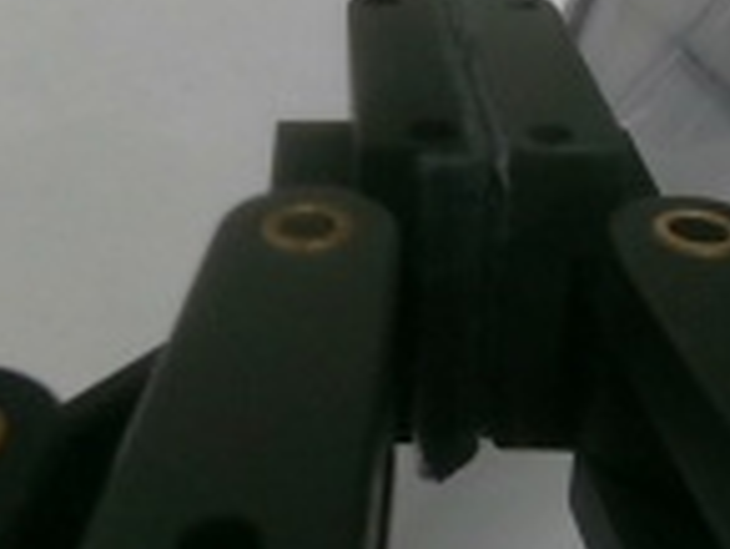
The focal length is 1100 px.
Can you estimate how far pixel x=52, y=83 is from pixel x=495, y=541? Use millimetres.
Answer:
85 mm.
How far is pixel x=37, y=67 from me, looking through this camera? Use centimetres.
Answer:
15.1 cm.
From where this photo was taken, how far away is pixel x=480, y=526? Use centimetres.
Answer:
13.7 cm.
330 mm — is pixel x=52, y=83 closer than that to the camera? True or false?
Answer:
True.
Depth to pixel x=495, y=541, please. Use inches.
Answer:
5.4 in.
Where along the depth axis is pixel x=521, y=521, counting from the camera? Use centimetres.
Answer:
13.7 cm.
